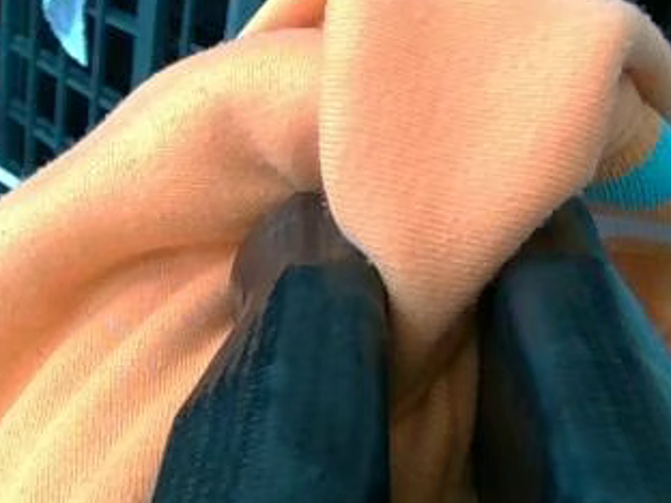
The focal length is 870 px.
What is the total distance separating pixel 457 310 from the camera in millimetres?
72

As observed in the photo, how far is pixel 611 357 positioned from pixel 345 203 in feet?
0.081

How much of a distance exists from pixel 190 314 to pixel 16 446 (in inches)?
0.86

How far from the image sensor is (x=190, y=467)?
63 millimetres

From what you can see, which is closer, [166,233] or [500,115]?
[500,115]

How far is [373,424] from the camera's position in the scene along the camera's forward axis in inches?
2.44

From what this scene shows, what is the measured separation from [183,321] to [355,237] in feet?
0.095

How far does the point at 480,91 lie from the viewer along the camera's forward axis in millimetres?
71

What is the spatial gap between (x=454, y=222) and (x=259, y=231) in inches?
1.13

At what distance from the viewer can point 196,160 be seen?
9.4 cm

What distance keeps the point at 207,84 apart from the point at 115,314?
0.028 meters

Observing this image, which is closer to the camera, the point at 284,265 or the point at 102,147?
the point at 284,265

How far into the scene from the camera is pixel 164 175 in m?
0.096

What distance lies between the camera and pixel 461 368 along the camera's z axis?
0.248 ft

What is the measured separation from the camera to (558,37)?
72mm

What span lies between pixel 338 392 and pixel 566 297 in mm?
18

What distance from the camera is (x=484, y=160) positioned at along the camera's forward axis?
69 mm

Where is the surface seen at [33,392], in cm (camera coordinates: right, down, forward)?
(-3.3, 1.5, 9.7)

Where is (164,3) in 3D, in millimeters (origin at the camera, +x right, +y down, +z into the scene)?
(-228, -331, 1136)

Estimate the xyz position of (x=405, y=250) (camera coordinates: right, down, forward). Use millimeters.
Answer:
(6, 0, 71)
